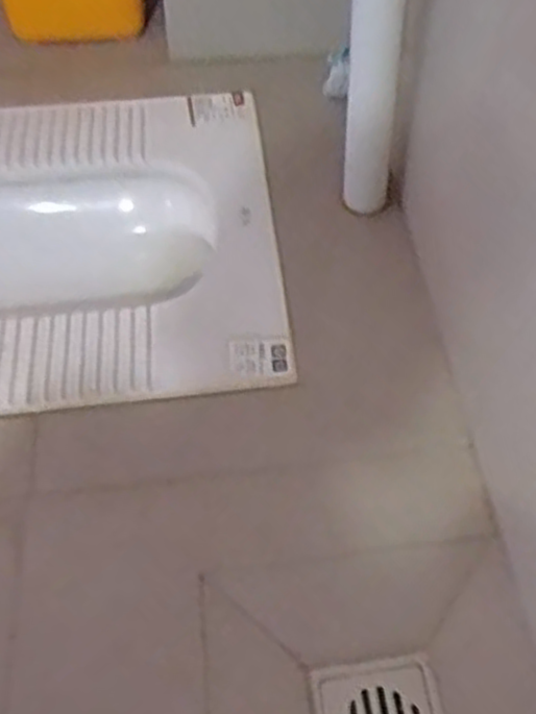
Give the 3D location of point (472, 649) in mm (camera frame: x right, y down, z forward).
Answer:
(161, 226, 668)

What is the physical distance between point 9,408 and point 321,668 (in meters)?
0.367

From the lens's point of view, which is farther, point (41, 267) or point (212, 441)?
point (41, 267)

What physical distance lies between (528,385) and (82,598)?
446mm

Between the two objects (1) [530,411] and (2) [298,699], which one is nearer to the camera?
(2) [298,699]

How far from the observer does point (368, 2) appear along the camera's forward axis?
0.741m

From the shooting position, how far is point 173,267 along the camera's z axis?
104.3 cm

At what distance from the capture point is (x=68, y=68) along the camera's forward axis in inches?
47.55

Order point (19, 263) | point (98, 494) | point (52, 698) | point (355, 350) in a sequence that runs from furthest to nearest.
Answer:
point (19, 263)
point (355, 350)
point (98, 494)
point (52, 698)

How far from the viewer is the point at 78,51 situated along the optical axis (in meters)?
1.191

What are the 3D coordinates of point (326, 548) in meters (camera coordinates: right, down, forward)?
(0.050, 0.159, 0.716)

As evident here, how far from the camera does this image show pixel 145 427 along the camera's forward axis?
0.771 meters

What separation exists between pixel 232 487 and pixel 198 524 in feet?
0.150

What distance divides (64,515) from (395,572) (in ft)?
0.913

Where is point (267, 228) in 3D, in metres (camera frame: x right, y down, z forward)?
(-0.001, -0.144, 0.918)

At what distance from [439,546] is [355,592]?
0.081 metres

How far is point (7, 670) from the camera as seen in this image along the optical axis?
25.90 inches

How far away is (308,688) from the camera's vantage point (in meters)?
0.657

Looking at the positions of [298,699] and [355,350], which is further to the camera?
[355,350]

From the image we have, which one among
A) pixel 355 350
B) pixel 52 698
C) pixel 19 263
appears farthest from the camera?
pixel 19 263

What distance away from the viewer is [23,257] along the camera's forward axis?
0.994 metres

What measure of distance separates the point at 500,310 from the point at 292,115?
0.410 metres

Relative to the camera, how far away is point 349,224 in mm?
927
